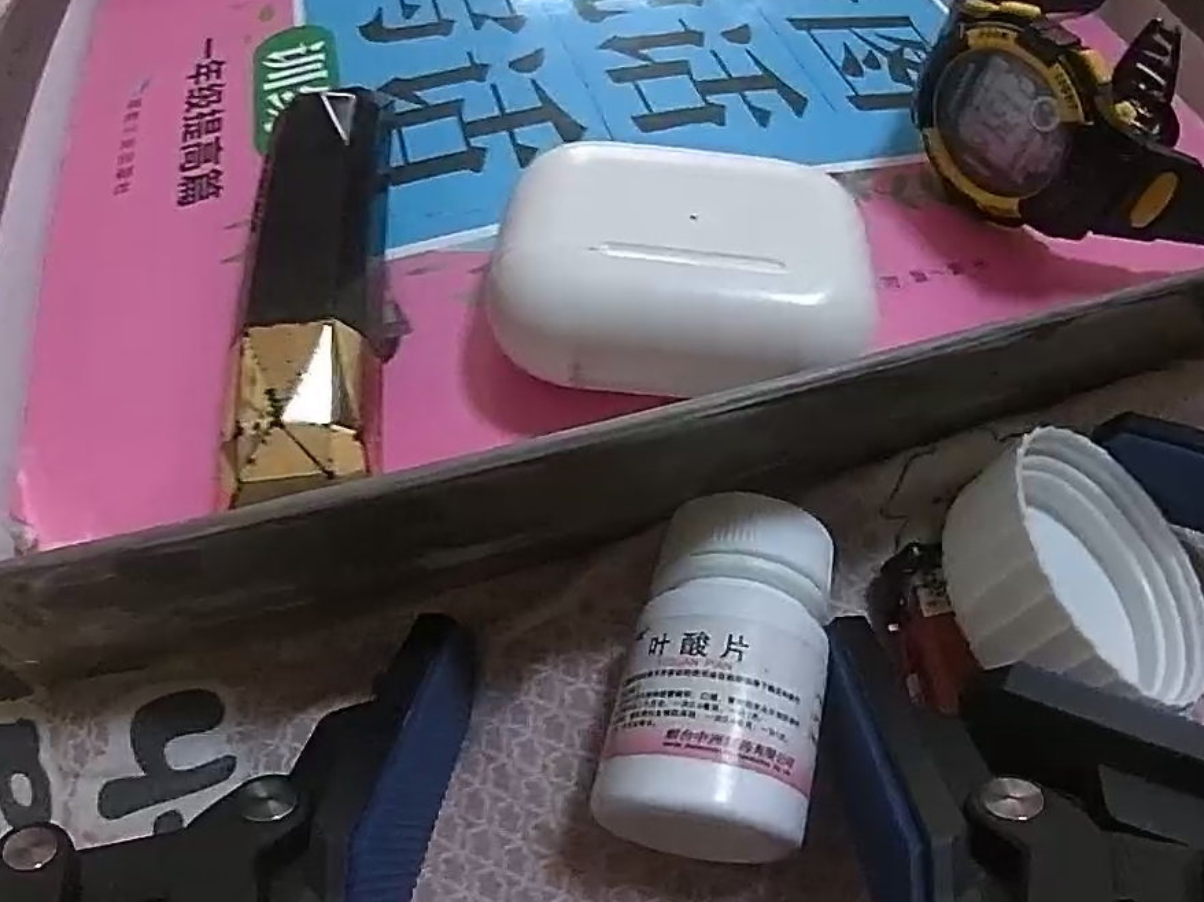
> If a detector's box for the black-and-gold lipstick landed squarely on the white pill bottle at (715, 684), is the box displaced to the right or left of where it belongs?
right
> In the horizontal range covered by the black-and-yellow watch and the white pill bottle at (715, 684), is the black-and-yellow watch at the right or left end?
right
> If the image were mistakenly rotated 180 degrees, which side of centre would the black-and-gold lipstick land on, left or right?
right
> If the hand sits mid-frame, which side of it, left or right, has less room to spare because of the black-and-yellow watch?
right
